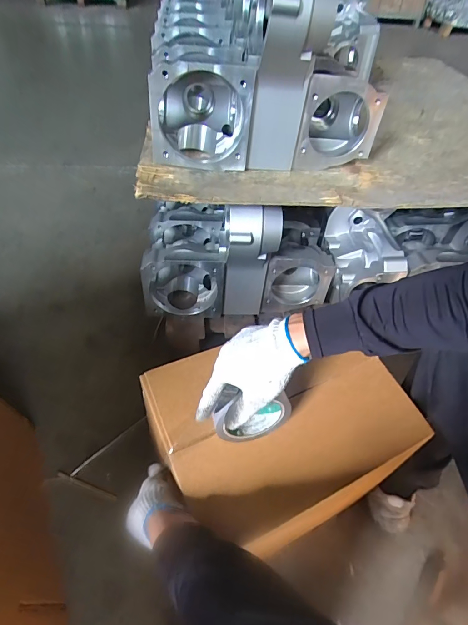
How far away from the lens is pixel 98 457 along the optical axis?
0.806 meters

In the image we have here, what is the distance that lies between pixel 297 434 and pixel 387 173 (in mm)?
586

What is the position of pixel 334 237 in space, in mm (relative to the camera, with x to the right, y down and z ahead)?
(275, -206, 993)

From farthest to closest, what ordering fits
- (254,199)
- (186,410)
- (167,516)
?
1. (254,199)
2. (186,410)
3. (167,516)

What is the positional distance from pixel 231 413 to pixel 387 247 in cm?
65.0

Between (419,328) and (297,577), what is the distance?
0.570 metres

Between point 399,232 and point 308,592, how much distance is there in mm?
828

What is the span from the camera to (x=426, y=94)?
1056 mm

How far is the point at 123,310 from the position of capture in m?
1.106

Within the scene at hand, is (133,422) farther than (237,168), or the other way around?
(133,422)

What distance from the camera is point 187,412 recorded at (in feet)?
1.762

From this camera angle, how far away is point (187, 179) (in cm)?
73.0

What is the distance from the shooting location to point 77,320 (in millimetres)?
1079

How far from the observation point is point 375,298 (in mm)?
393

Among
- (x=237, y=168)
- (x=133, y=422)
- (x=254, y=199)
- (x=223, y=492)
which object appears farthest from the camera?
(x=133, y=422)

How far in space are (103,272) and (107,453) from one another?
62.0cm

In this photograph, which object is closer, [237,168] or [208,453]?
[208,453]

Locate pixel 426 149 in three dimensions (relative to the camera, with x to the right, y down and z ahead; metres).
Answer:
(0.459, -0.387, 0.861)

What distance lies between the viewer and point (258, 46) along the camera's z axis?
65.7cm

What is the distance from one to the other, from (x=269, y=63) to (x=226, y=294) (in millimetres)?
486

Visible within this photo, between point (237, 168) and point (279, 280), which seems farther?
point (279, 280)

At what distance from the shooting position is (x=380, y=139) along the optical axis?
34.41 inches

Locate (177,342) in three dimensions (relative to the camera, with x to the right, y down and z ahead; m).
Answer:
(-0.147, 0.078, 0.945)
